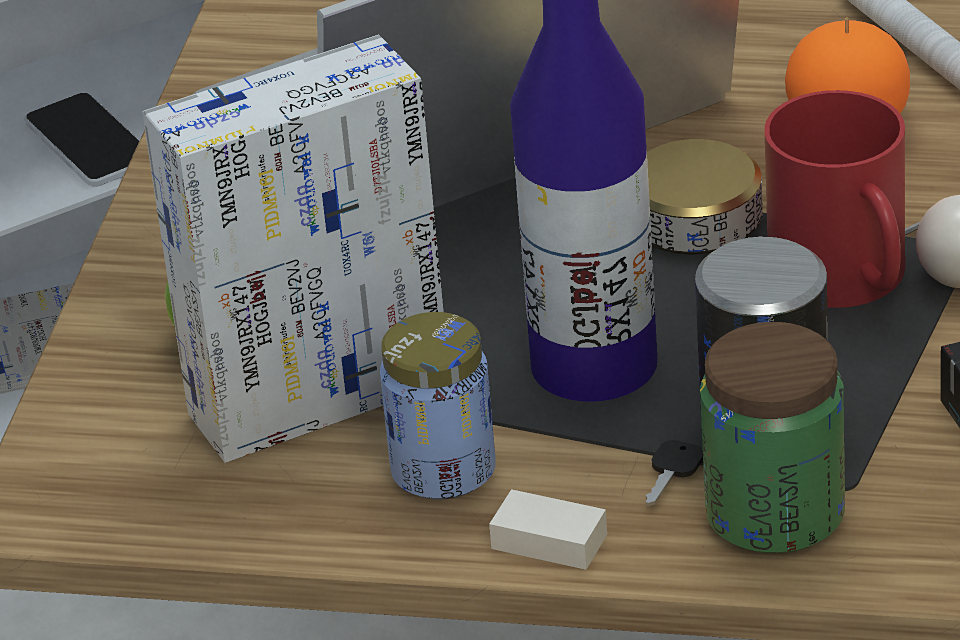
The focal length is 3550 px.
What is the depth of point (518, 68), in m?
2.220
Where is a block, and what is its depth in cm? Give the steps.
Location: (548, 529)
Edge pixels: (493, 517), (602, 541)
Size in pixels = √((602 − 493)² + (541 − 517)²) = 112 px
Physical size ≈ 6.3 cm
Depth = focal length × physical size / size in pixels = 3550 × 6.3 / 112 = 199.7 cm
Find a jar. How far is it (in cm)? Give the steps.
Location: (437, 406)
Edge pixels: (428, 312), (445, 498)
Size in pixels = √((445 − 428)² + (498 − 312)²) = 187 px
Physical size ≈ 10.7 cm
Depth = focal length × physical size / size in pixels = 3550 × 10.7 / 187 = 203.1 cm
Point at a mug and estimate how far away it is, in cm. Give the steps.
Location: (840, 189)
Edge pixels: (834, 90), (834, 307)
Size in pixels = 307 − 90 = 217 px
Physical size ≈ 13.2 cm
Depth = focal length × physical size / size in pixels = 3550 × 13.2 / 217 = 215.9 cm
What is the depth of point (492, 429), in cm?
202.9
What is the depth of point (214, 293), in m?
2.000
